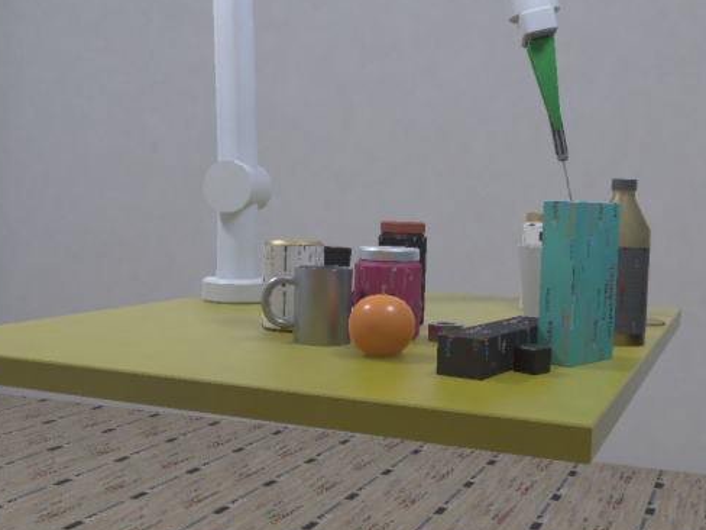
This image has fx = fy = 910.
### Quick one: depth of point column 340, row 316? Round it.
Around 101 centimeters

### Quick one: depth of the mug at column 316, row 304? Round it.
Around 100 centimeters

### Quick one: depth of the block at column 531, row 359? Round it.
Around 86 centimeters

